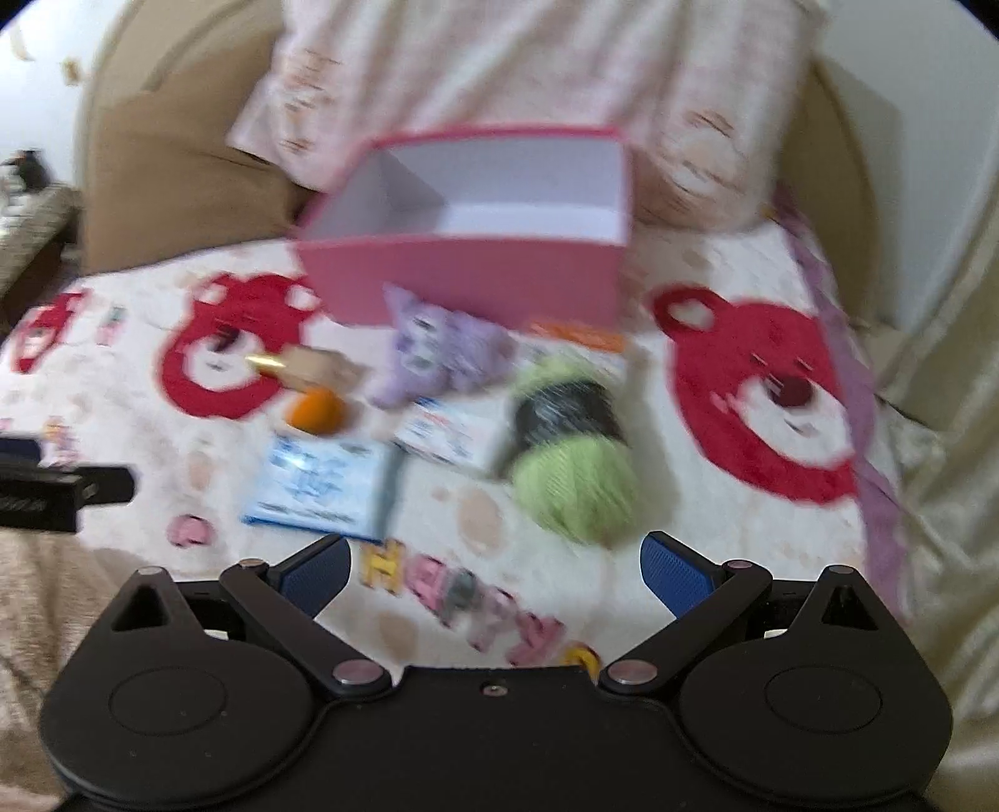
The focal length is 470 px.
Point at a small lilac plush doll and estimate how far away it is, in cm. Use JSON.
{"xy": [442, 350], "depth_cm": 36.7}
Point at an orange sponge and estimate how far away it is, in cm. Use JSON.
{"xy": [320, 410], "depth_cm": 35.2}
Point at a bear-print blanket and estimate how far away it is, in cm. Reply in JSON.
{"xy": [747, 401], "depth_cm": 33.4}
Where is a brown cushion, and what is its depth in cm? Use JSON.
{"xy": [168, 190], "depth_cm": 49.8}
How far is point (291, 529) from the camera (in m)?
0.311
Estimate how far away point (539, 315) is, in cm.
39.4
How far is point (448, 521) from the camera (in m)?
0.302
